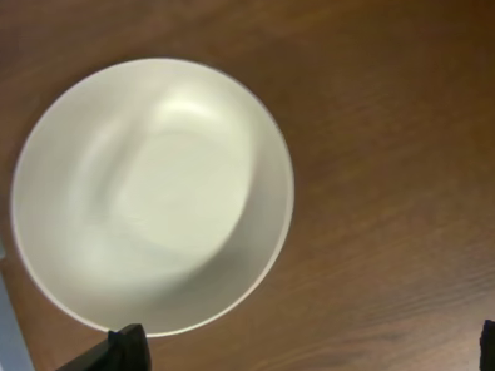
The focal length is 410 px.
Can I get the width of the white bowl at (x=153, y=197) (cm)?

Around 20.2 centimeters.

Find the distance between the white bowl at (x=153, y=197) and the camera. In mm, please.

Around 341 millimeters.

